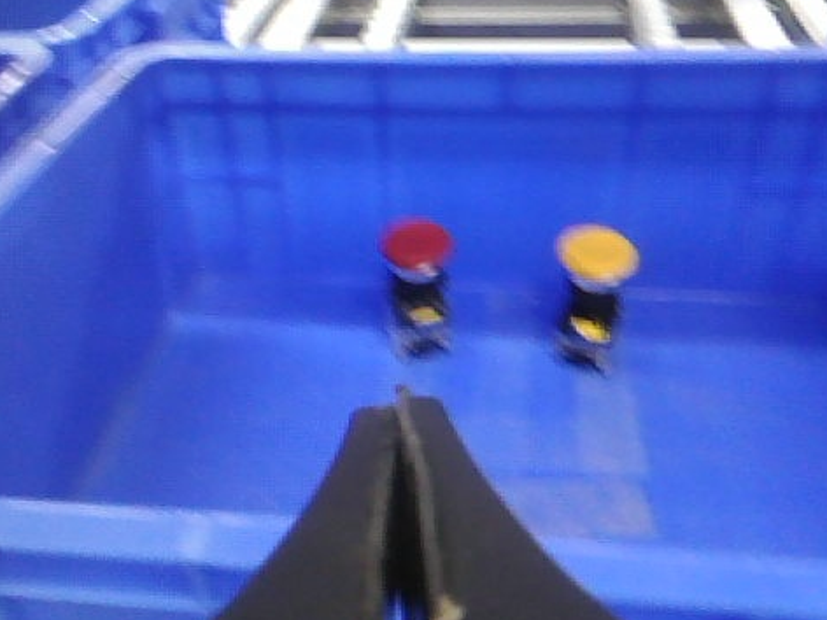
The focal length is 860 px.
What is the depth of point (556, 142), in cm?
47.7
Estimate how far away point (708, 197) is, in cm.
48.4
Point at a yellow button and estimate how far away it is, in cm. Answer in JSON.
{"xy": [594, 253], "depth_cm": 44.7}
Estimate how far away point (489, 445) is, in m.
0.444
